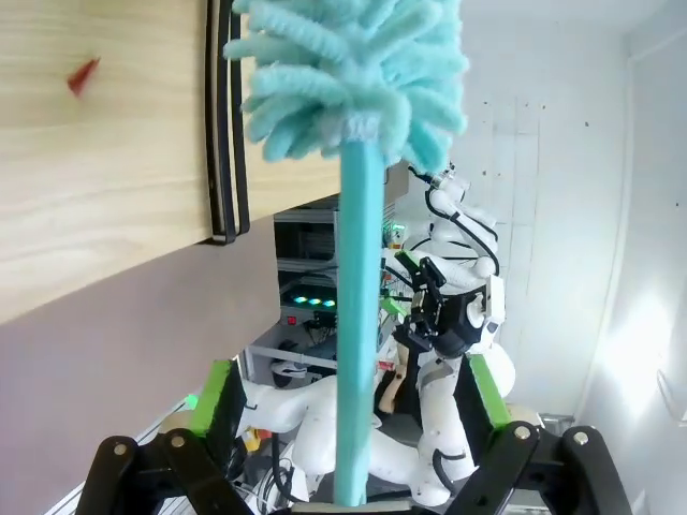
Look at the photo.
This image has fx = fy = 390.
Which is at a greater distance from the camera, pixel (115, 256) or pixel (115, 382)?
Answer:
pixel (115, 382)
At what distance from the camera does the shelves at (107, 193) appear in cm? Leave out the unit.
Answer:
17.7
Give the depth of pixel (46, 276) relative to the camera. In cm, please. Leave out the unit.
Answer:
14.6
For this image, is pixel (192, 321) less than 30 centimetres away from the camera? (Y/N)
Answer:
N
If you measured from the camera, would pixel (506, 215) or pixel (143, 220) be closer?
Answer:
pixel (143, 220)
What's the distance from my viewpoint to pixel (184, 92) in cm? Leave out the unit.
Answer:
21.7
